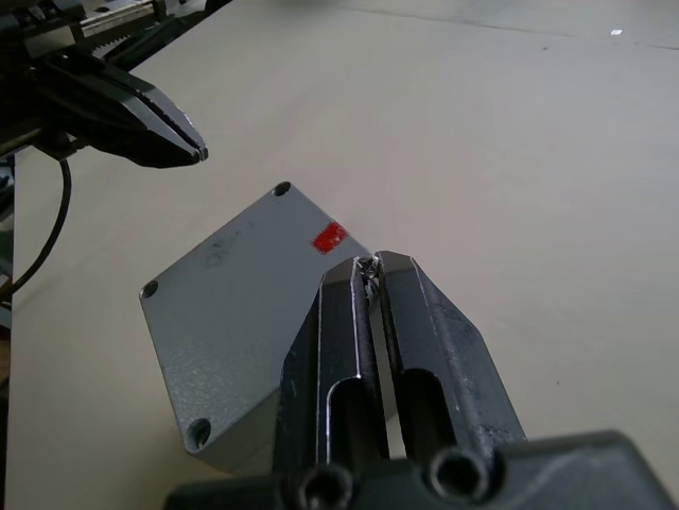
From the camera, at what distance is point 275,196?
0.159 meters

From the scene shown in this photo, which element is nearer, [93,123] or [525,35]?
[93,123]

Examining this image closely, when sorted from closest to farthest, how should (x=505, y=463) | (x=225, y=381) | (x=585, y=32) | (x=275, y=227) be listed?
1. (x=505, y=463)
2. (x=225, y=381)
3. (x=275, y=227)
4. (x=585, y=32)

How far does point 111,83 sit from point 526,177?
0.591ft

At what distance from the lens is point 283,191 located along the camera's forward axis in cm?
16.1

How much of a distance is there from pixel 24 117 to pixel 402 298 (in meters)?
0.167

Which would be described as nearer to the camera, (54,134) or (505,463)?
(505,463)

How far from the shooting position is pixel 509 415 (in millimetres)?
60

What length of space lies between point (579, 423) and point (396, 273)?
86 millimetres

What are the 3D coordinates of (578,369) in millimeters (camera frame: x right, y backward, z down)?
(77, -132, 38)

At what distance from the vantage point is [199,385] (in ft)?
0.383

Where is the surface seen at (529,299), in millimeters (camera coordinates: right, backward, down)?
(70, -153, 18)

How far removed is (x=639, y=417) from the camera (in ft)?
0.389

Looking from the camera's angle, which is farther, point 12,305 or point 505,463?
point 12,305

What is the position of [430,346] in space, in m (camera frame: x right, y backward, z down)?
(0.014, -0.064, 0.015)

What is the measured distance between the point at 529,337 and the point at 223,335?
103mm

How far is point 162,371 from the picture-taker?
126 mm

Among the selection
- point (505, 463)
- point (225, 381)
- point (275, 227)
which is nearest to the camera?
point (505, 463)

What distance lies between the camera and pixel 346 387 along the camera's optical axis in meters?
0.063

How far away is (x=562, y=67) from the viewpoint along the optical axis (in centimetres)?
23.8

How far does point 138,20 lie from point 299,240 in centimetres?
11.5

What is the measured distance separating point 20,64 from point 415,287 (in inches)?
6.60

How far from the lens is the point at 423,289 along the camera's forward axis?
0.076 metres
